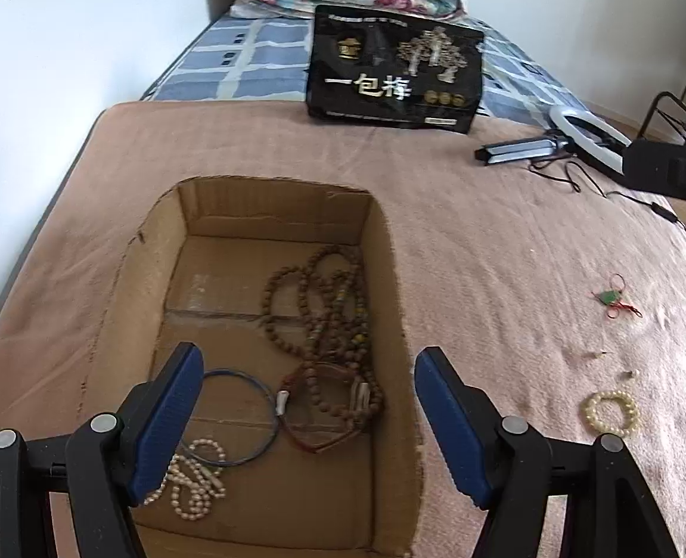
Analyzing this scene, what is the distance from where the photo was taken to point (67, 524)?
150mm

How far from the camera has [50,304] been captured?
0.24 metres

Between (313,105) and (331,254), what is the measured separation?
0.23 metres

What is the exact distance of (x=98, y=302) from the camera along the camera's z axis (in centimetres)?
25.3

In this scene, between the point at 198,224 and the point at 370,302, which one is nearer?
the point at 370,302

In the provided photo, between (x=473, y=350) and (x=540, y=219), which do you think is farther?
(x=540, y=219)

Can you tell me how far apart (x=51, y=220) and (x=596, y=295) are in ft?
1.92

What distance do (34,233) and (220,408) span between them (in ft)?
0.96

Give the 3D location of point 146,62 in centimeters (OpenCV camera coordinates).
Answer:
(-35.0, -39.2, 51.4)

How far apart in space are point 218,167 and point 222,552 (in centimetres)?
35.9

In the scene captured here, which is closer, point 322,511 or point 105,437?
point 105,437

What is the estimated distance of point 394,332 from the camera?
220 mm

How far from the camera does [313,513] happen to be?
0.620 feet

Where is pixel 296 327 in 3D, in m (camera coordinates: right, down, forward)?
(-0.033, 0.035, 0.264)

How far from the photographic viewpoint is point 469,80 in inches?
16.69

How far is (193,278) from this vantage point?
0.28 meters

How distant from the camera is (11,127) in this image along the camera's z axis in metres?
0.23
